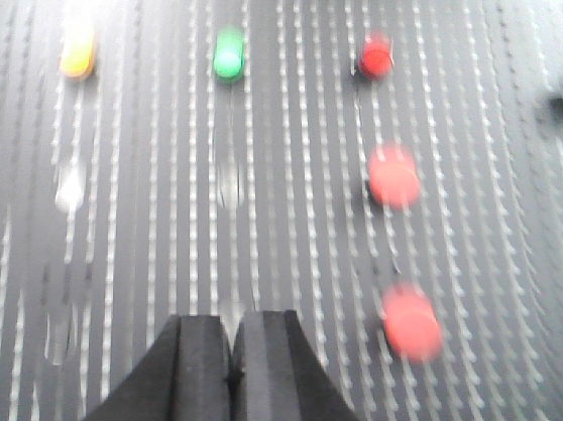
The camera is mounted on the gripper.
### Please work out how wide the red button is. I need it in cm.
approximately 3.5 centimeters

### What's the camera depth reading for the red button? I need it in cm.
approximately 37.4 centimeters

